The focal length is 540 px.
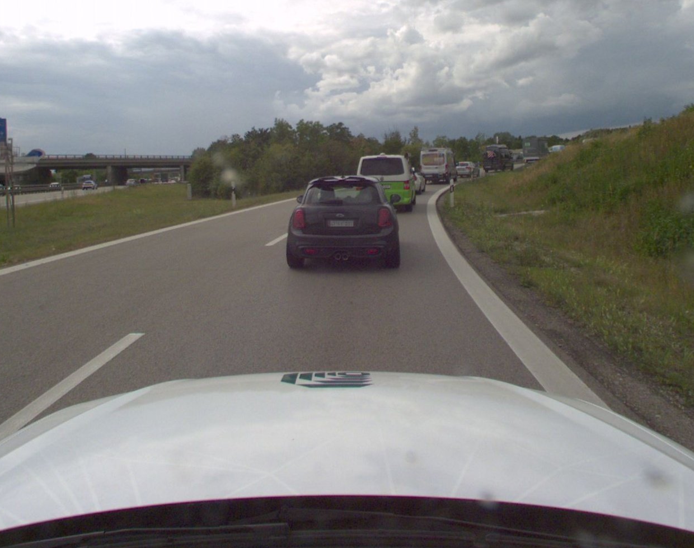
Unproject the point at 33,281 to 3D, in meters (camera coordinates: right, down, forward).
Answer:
(-4.48, 0.09, 7.66)

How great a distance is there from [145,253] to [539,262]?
683 centimetres

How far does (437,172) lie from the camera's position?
38054mm

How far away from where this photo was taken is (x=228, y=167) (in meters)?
49.5

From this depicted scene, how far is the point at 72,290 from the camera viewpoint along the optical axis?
277 inches

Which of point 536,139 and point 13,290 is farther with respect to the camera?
point 536,139

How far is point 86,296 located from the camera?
21.9 ft

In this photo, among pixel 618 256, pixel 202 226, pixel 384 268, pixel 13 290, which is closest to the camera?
pixel 13 290

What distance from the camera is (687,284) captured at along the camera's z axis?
8342mm

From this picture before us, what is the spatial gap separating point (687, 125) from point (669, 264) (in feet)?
29.3

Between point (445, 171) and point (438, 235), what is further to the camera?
point (445, 171)

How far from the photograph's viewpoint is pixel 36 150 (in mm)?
15972

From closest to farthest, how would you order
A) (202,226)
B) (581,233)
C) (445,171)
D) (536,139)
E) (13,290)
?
(13,290)
(581,233)
(202,226)
(445,171)
(536,139)

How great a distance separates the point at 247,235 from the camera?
12823 mm

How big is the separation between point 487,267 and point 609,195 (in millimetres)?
7621

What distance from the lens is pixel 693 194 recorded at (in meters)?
11.6

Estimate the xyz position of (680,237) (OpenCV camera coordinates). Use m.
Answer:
(5.64, -0.67, 9.61)

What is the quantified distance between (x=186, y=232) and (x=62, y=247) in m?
3.45

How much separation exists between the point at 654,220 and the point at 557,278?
476 cm

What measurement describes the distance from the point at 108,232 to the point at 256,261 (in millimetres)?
6505

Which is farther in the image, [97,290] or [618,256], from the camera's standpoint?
[618,256]

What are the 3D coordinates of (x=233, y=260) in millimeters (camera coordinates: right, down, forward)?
(-1963, -258, 9299)

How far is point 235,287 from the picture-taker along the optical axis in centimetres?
724
